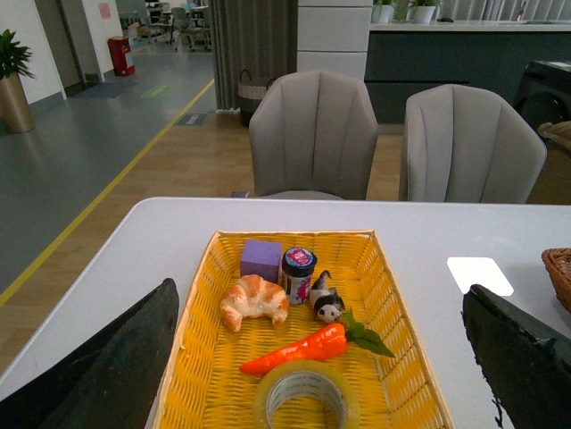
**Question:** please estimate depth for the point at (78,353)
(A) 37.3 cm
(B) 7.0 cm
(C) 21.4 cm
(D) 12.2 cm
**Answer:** B

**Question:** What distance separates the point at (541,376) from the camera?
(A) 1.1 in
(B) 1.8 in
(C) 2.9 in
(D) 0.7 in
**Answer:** C

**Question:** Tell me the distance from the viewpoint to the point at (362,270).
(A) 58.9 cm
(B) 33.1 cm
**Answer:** A

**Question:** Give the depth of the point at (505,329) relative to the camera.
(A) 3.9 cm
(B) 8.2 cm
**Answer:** B

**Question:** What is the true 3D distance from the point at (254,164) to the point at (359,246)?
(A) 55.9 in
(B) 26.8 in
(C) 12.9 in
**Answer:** B

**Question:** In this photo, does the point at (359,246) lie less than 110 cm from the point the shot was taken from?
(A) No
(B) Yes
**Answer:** B

